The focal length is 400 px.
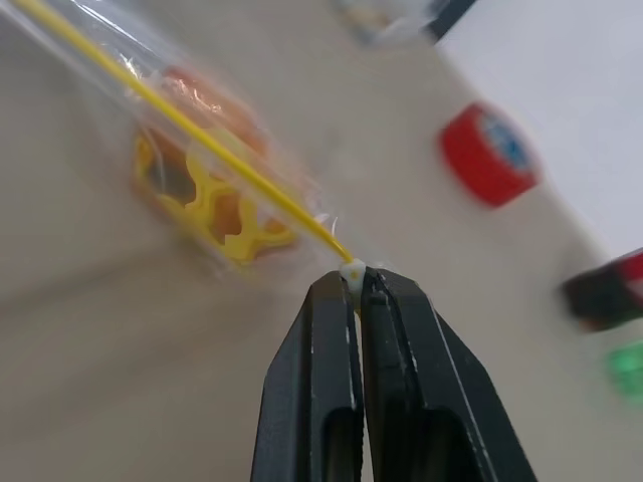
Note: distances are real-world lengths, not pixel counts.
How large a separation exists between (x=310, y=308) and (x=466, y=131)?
0.37 meters

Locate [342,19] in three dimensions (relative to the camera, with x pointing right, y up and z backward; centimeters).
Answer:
(2.7, 24.2, -43.0)

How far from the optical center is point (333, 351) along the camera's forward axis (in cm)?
6.4

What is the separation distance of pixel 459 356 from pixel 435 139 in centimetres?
39.5

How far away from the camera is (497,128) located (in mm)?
421

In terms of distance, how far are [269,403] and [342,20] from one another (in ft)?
1.50

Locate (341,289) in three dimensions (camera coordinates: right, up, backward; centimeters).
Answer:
(0.5, -1.0, -8.2)

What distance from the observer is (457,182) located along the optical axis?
397mm

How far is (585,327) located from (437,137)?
0.24m

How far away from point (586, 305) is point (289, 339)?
1.337 ft

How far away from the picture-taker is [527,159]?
424 millimetres

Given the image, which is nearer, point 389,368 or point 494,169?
point 389,368

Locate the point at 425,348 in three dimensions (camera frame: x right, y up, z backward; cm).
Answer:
(1.8, -1.8, -6.4)

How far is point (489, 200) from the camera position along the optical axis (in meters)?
0.40

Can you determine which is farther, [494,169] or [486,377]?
[494,169]

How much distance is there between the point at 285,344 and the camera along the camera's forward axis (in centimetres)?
6.9

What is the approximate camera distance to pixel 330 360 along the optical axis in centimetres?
6.3

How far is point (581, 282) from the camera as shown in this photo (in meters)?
0.39

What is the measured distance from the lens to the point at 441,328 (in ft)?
0.23

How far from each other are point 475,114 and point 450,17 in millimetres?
491

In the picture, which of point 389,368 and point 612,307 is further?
point 612,307
